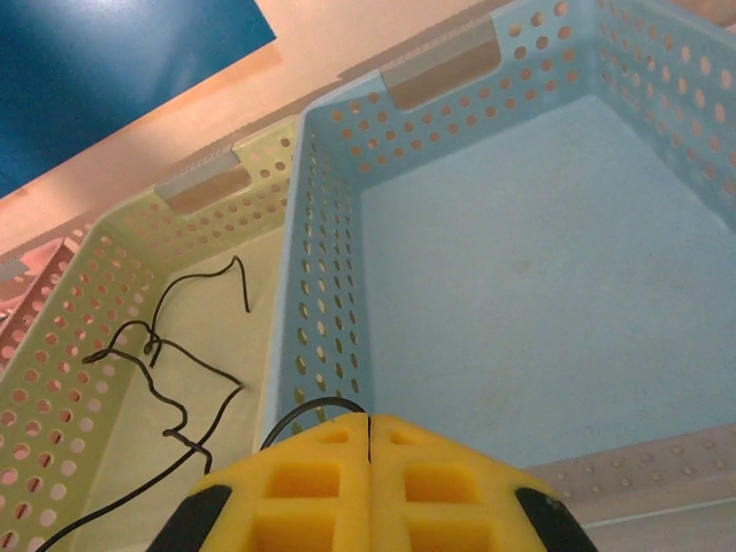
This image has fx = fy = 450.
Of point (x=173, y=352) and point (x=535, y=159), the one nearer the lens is point (x=535, y=159).
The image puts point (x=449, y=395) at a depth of 223 mm.
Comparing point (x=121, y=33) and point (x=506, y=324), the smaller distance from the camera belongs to point (x=506, y=324).
